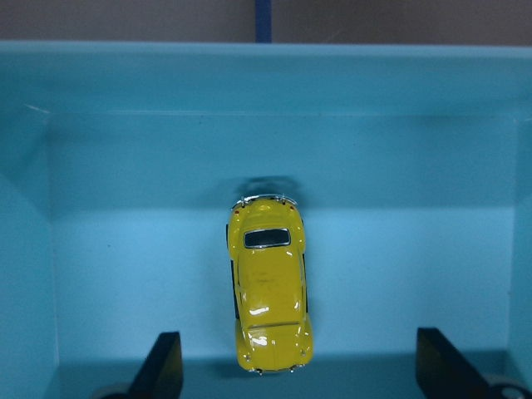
Measured side to side, is the car larger than 2 centimeters?
Answer: yes
Longest visible extent of the car?
Answer: 9.8 centimeters
